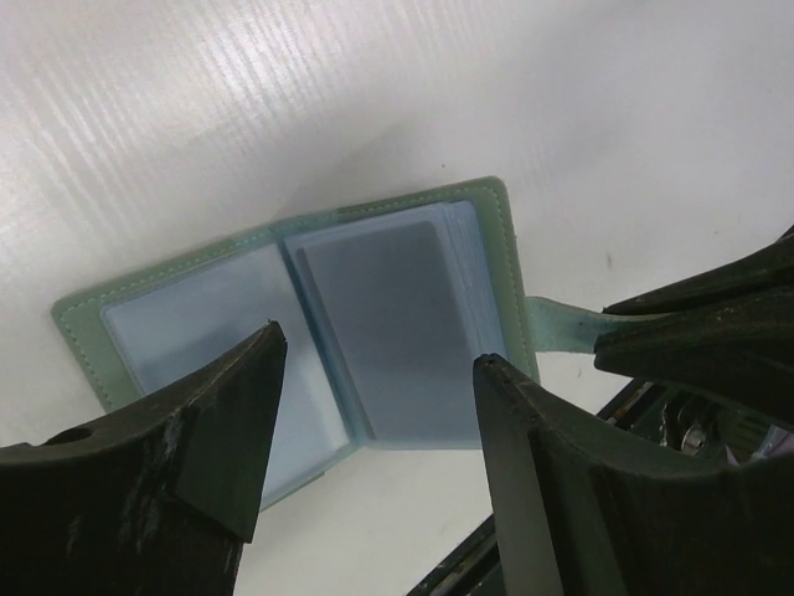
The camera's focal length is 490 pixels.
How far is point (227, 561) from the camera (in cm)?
10.3
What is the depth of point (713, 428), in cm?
36.5
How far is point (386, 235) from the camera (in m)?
0.144
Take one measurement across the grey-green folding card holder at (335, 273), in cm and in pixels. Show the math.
True span ≈ 10.1 cm
Opposite edges: (281, 221), (346, 454)
Span in pixels = √((346 - 281)² + (454 - 221)²) = 242 px
